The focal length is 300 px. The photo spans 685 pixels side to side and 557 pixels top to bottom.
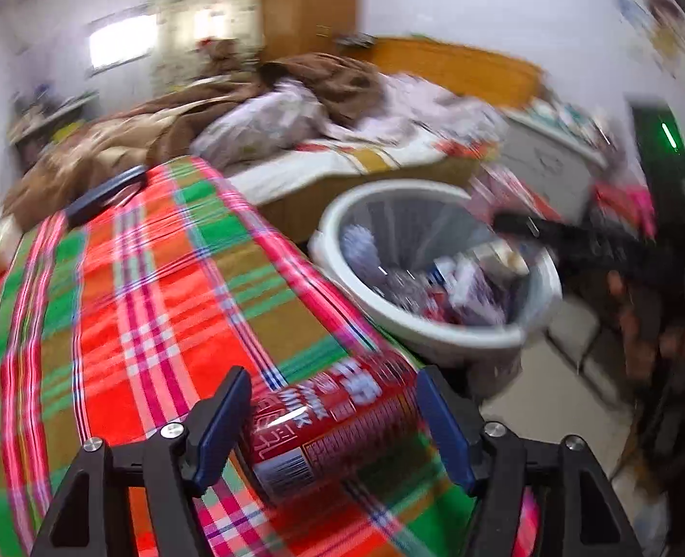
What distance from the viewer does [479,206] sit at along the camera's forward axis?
7.97 inches

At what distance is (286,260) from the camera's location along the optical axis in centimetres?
24.8

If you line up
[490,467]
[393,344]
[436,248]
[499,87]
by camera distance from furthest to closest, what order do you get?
[499,87] > [436,248] > [393,344] > [490,467]

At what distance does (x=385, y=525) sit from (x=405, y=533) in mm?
12

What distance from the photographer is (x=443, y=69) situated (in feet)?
4.092

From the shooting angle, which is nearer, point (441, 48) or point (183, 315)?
point (183, 315)

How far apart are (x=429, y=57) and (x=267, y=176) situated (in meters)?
1.369

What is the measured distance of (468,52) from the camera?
109.2 cm

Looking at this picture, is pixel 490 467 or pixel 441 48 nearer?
pixel 490 467

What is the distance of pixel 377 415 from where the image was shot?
11.1 centimetres

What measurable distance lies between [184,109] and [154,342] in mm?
1066

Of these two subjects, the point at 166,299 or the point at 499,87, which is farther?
the point at 499,87

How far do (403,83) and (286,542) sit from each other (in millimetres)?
1714

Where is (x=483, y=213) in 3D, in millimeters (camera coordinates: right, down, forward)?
(105, -49, 202)

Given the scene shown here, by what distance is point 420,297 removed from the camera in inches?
10.33

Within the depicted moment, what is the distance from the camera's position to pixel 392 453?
14.0 cm

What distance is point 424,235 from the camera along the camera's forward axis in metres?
0.397

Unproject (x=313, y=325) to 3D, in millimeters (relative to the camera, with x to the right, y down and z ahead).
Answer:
(-20, 32, 202)

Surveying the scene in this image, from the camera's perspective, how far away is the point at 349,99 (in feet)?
2.956

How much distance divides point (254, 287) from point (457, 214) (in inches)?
10.80

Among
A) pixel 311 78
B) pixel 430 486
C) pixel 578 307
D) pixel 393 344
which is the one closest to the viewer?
pixel 430 486

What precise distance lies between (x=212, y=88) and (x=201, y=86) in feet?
0.248

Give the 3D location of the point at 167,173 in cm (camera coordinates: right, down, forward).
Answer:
(-27.3, -16.8, 38.9)
